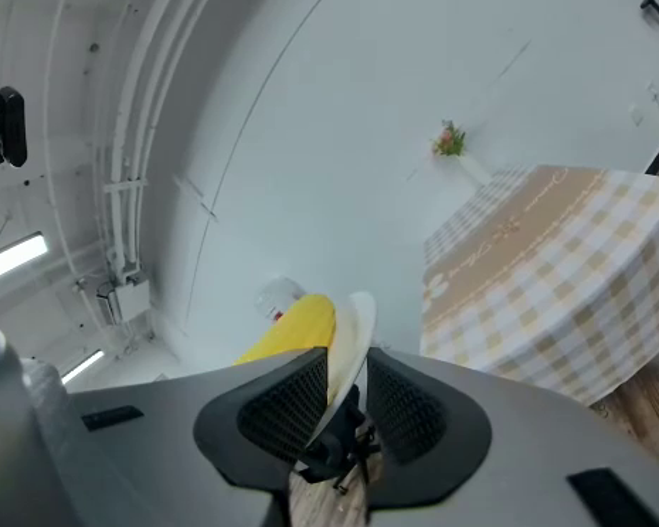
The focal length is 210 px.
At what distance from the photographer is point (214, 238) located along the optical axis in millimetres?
1862

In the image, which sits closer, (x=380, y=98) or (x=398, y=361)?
(x=398, y=361)

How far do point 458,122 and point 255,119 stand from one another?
1.219m

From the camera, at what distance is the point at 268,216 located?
149.2 cm

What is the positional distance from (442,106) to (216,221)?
1.852 meters

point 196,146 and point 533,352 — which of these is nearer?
point 533,352

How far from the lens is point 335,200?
4.066ft

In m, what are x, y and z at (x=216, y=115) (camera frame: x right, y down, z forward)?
(-0.881, -1.083, 1.316)

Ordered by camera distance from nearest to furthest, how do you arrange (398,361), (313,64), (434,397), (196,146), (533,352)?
(434,397) < (398,361) < (533,352) < (313,64) < (196,146)

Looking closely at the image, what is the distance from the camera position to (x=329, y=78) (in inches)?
36.69

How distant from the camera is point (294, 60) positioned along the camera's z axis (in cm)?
94.7

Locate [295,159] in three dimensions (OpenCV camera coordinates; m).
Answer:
(-0.218, -0.633, 1.224)

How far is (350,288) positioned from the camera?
147.4 centimetres

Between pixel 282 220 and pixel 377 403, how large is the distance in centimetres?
145.0

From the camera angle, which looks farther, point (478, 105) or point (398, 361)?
point (478, 105)

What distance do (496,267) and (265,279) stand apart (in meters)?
1.658

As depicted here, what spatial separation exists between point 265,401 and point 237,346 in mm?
2922

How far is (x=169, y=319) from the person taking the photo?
11.170 ft

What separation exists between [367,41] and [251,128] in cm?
89.4

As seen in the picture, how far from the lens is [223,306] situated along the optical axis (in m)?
2.289

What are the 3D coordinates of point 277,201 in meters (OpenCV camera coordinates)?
(-0.361, -0.413, 1.411)

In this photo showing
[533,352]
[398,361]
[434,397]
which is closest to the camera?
[434,397]

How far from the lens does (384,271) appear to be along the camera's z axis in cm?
131.1
